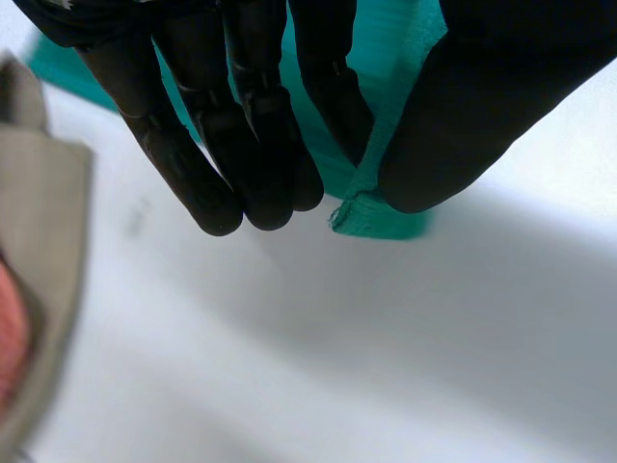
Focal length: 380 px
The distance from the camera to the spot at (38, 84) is 296 millimetres.
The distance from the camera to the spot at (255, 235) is 211 millimetres.
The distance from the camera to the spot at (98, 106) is 256 millimetres.
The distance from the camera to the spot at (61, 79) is 286 millimetres.
